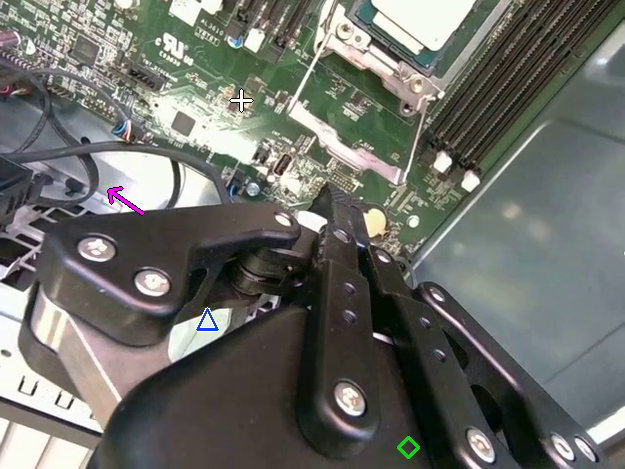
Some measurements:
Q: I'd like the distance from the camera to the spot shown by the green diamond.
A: approximately 0.067m
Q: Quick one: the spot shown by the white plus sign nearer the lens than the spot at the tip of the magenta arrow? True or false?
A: true
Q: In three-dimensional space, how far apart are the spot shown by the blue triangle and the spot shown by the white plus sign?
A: approximately 0.115m
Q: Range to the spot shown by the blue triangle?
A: approximately 0.175m
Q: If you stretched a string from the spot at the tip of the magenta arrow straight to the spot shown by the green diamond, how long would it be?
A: approximately 0.243m
